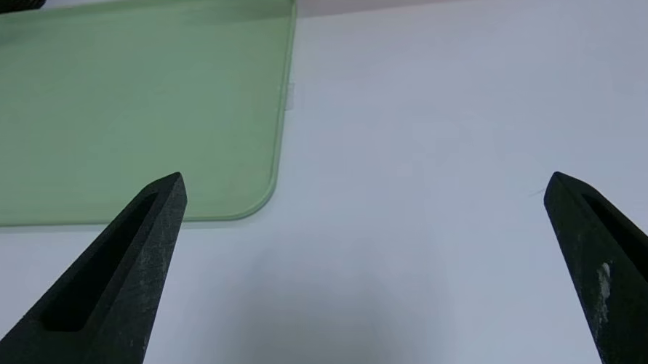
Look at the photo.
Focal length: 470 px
For point (186, 248) versus point (285, 39), closer to the camera is point (186, 248).
Of the pair point (566, 357) and point (431, 79), the one farther out is point (431, 79).
The distance from the camera to point (3, 292) comes out to 36.7 cm.
